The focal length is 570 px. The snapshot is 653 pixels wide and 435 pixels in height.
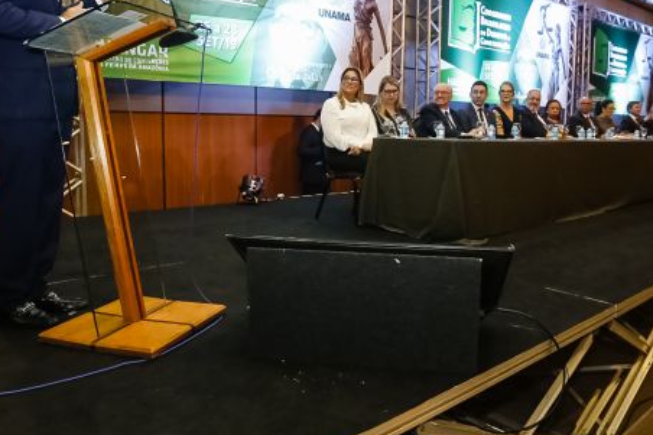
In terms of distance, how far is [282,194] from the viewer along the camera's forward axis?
5.77 metres

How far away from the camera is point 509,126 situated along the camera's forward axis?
5.50m

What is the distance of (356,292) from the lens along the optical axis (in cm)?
150

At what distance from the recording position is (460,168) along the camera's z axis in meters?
2.74

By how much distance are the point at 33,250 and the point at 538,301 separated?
168 centimetres

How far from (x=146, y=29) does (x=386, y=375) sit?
113 centimetres

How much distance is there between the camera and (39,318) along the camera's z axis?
1852mm

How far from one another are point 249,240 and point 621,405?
5.12ft

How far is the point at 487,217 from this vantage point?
9.62ft

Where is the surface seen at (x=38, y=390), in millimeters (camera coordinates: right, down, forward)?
(-677, 408, 1447)

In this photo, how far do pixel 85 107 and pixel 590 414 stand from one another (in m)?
2.01

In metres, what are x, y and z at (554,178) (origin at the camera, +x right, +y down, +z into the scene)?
(1.40, -0.24, 3.35)

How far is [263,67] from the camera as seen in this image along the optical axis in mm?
5050

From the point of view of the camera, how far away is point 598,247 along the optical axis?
112 inches

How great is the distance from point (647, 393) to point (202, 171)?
12.8ft

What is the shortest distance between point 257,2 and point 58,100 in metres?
3.49

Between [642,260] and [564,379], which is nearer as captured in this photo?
[564,379]

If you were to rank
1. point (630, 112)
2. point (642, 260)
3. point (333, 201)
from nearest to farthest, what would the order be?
point (642, 260) < point (333, 201) < point (630, 112)

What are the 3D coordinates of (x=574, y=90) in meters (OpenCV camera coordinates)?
(3.93, -2.01, 8.55)

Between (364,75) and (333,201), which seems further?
(364,75)

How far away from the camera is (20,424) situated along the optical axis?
1294mm

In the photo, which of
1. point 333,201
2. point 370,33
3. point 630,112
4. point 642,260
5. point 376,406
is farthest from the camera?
point 630,112

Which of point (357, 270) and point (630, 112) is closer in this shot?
point (357, 270)
